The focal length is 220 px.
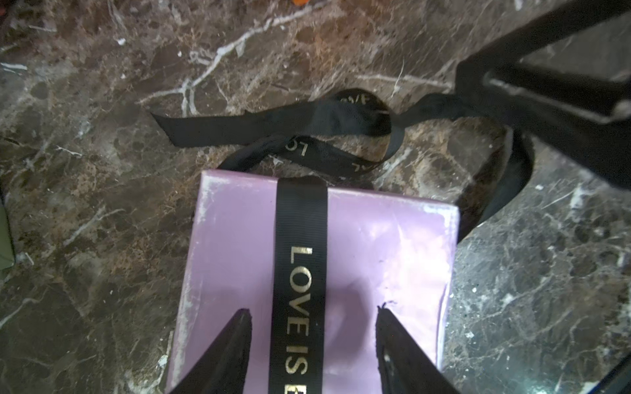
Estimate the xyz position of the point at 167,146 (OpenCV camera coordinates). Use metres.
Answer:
(-0.128, -0.041, 0.194)

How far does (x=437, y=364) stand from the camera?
0.353 ft

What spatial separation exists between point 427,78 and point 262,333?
21.4 cm

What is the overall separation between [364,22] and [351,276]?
0.660ft

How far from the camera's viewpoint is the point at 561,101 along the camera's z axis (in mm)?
111

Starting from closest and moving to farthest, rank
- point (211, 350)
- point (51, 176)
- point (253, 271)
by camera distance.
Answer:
point (211, 350) → point (253, 271) → point (51, 176)

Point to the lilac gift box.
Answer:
(369,246)

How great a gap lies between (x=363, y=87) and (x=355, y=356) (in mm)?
182

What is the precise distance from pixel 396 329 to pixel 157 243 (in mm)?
197

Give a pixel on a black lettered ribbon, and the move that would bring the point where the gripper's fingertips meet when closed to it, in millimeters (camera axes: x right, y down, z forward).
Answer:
[300, 238], offset (-6, -31, 11)

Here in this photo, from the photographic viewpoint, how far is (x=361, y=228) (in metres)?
0.108

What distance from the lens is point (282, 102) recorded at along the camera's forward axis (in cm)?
19.2

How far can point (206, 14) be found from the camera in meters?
0.200

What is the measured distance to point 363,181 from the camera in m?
0.185

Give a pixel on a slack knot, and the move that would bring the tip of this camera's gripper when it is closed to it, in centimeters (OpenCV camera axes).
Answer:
[392, 119], offset (6.7, -11.1, 8.9)

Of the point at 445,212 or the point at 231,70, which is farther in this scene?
the point at 231,70

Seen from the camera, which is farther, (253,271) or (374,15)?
(374,15)

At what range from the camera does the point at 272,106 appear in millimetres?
192

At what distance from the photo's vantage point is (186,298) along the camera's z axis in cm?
10.6

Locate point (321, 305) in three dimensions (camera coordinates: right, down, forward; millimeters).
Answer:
(4, 48, 105)
